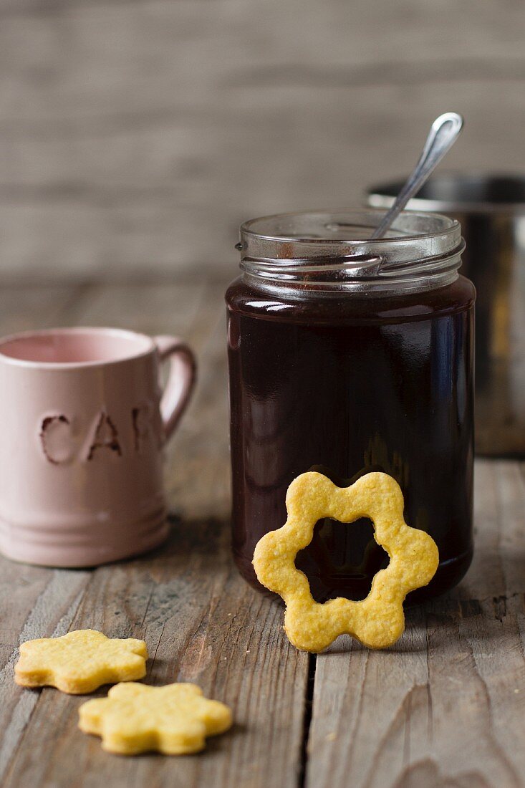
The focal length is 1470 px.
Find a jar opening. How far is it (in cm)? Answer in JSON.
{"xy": [351, 251], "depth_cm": 47.8}
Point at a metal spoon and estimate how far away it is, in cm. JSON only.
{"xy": [424, 165], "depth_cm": 54.0}
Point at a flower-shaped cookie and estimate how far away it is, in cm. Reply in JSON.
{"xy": [385, 582], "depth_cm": 47.7}
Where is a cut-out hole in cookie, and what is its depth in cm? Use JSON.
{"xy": [342, 559], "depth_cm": 49.2}
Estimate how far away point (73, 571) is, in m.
0.55
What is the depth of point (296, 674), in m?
0.47
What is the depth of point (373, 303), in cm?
47.6
